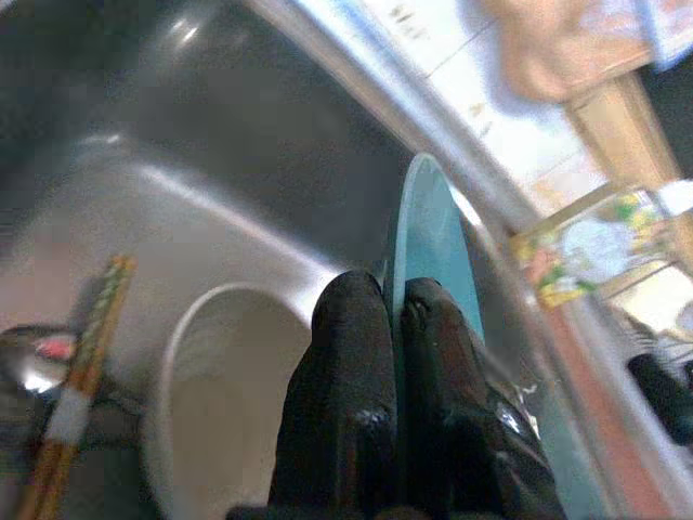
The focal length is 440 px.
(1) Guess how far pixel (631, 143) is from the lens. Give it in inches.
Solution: Roughly 18.8 in.
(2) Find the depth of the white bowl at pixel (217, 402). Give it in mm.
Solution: Roughly 295 mm.
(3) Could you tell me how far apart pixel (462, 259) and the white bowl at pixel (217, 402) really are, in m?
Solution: Roughly 0.191 m.
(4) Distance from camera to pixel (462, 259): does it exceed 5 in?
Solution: Yes.
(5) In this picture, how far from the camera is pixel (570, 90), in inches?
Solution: Roughly 15.8 in.
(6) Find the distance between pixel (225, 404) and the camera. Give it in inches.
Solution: Roughly 11.8 in.
